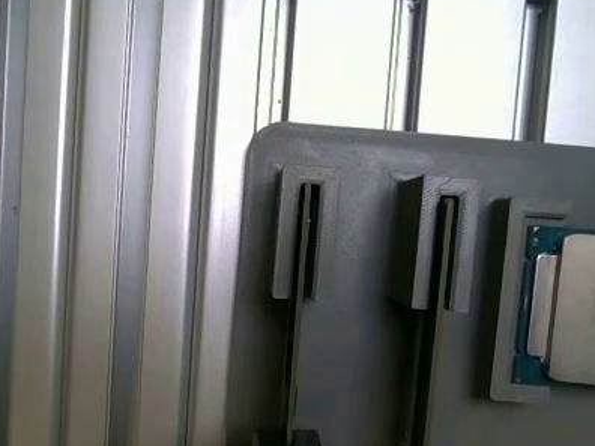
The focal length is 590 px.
| grey holder in view | yes |
